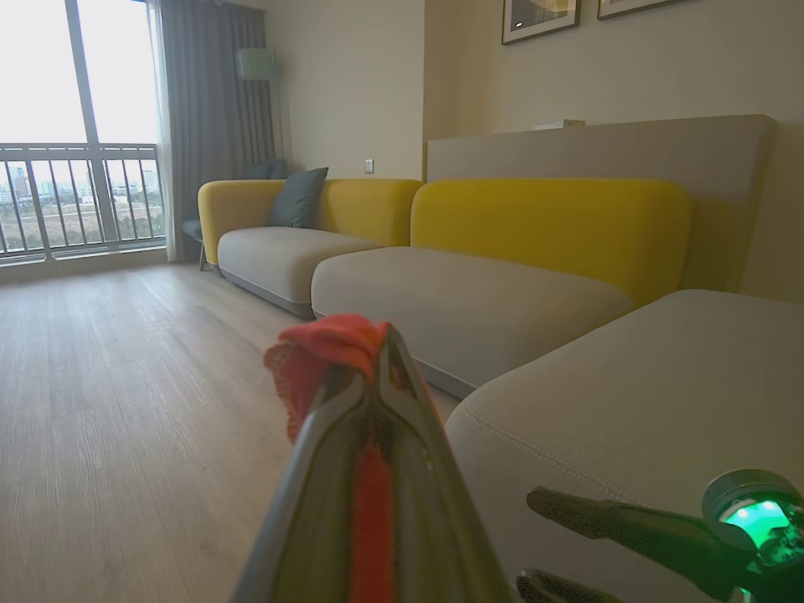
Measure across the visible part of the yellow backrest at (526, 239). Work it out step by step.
Physical size ≈ 115.0 cm
Edge pixels: (411, 236), (686, 244)
Size in pixels = √((686 − 411)² + (244 − 236)²) = 275 px
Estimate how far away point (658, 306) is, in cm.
105.6
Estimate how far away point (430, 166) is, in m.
2.36
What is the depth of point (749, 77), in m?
1.43
